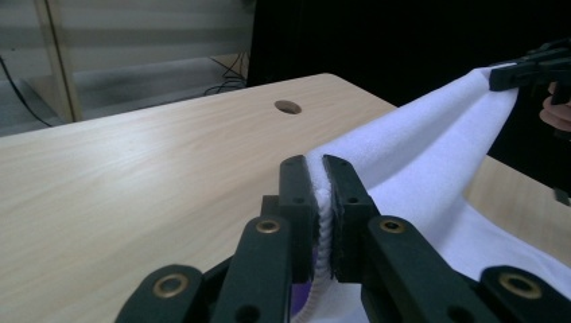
Between the spot at pixel [85, 80] and the spot at pixel [182, 202], the one that comes first in depth is the spot at pixel [182, 202].
Relative to the camera, the spot at pixel [47, 76] sits at a depth of 1.19 m.
Checking the spot at pixel [280, 234] against the spot at pixel [552, 76], the farther from the camera turns out to be the spot at pixel [552, 76].
The estimated depth of the spot at pixel [92, 273] from the camera is 0.22 m.
The distance separating the spot at pixel [280, 234] and the spot at pixel [85, 80] is roughly 1.96 m.
